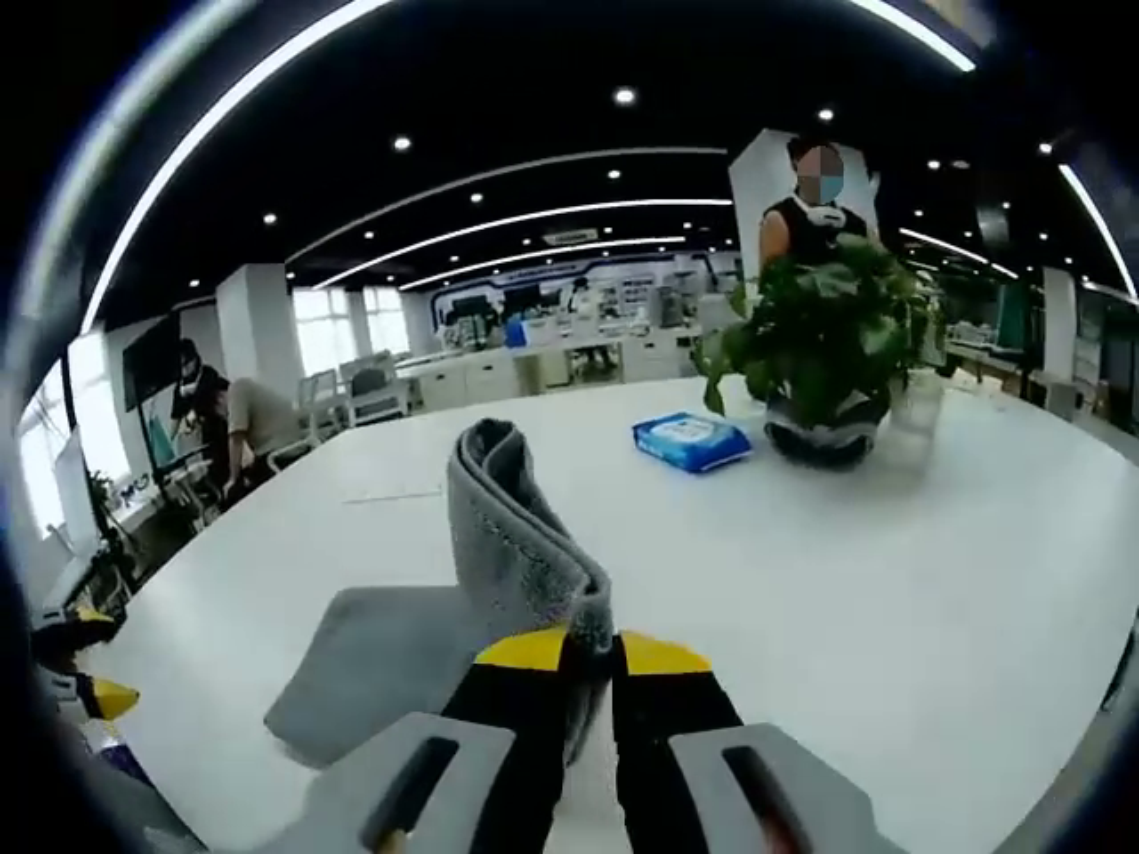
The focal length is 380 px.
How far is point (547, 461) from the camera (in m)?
0.61
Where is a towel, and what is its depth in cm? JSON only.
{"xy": [516, 534], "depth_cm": 12.2}
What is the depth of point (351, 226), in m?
2.84
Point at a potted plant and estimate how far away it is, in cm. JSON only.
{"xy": [823, 347], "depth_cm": 37.4}
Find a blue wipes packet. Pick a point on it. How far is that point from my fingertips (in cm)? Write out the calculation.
Where the fingertips would meet: pixel (616, 607), depth ~ 12.8 cm
Blue wipes packet: pixel (689, 440), depth ~ 51.3 cm
Forward = object depth - fingertip depth = 51.3 - 12.8 = 38.5 cm
Right of the fingertips ~ 13.5 cm
Down from the fingertips ~ -7.5 cm
Straight-line distance = sqrt(forward**2 + right**2 + down**2) = sqrt(38.5**2 + 13.5**2 + (-7.5)**2) = 41.5 cm
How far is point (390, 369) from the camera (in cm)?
234.1
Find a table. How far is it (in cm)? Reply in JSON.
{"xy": [890, 570], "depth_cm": 24.5}
